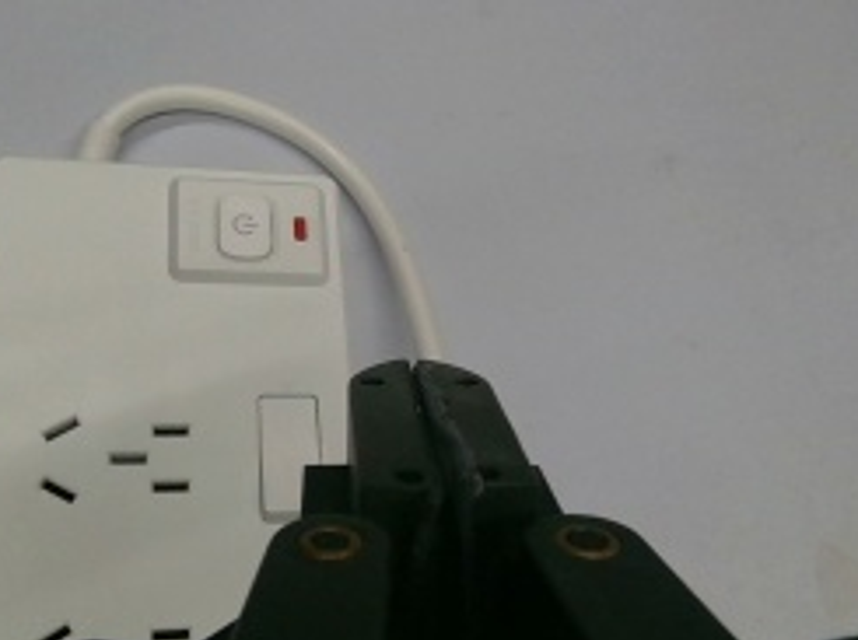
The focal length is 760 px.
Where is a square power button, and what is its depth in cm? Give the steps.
Pixel: (250, 225)
Endpoints: (173, 230), (327, 230)
Span in the image = 327 − 173 = 154 px
Actual span ≈ 3.8 cm
Depth = focal length × actual span ÷ span in the image = 760 × 3.8 ÷ 154 = 18.8 cm
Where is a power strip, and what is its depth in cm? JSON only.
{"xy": [162, 368], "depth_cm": 17.4}
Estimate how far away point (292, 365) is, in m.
0.181
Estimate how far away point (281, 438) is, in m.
0.174
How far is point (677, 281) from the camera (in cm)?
24.5
